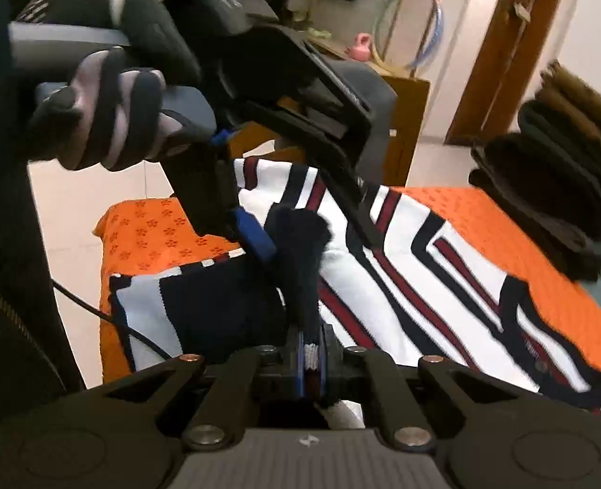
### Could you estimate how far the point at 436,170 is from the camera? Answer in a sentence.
The point at 436,170 sits 237.8 centimetres from the camera.

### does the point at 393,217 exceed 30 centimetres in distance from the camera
yes

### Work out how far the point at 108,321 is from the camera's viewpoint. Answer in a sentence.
Looking through the camera, the point at 108,321 is about 23.6 centimetres away.

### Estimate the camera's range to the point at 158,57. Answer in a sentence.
Relative to the camera, the point at 158,57 sits at a depth of 13.6 centimetres.

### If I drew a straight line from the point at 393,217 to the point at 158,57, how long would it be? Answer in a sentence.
The distance separating the point at 393,217 and the point at 158,57 is roughly 30.1 centimetres.

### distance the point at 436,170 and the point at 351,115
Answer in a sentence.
Going straight from the point at 436,170 to the point at 351,115 covers 245.9 centimetres.

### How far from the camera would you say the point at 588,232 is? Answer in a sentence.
The camera is separated from the point at 588,232 by 37.7 centimetres.

